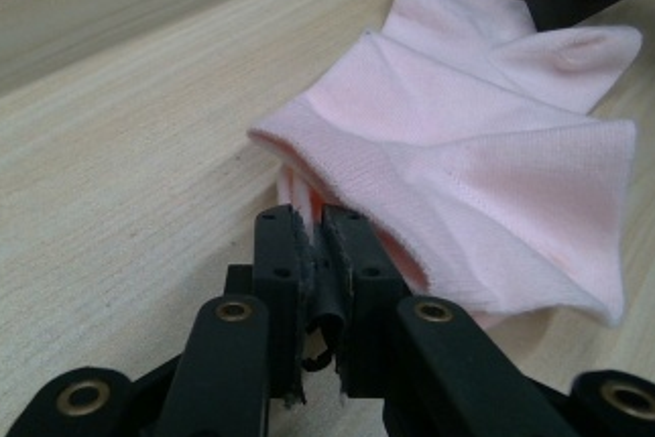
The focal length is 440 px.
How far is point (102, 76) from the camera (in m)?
0.141
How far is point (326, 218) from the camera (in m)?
0.093
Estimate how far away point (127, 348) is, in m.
0.099
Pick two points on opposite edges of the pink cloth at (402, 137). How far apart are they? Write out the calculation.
True size ≈ 8.3 cm
Edges: (282, 109), (626, 190)
Apparent size = √((626 − 282)² + (190 − 109)²) = 353 px
